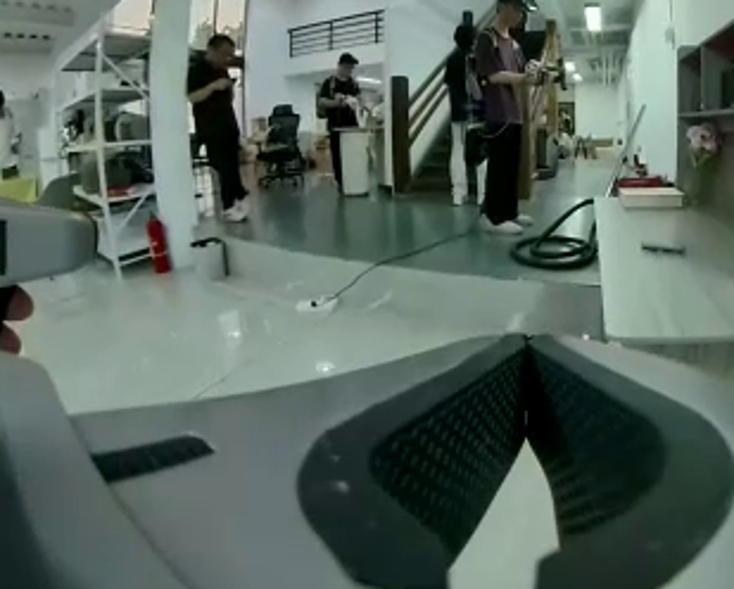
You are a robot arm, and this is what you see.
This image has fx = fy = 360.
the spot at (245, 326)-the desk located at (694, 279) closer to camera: desk located at (694, 279)
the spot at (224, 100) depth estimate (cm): 285.5
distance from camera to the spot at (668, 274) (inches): 21.2
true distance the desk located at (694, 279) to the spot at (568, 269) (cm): 119.6
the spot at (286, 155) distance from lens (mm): 4884
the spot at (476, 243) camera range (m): 2.209
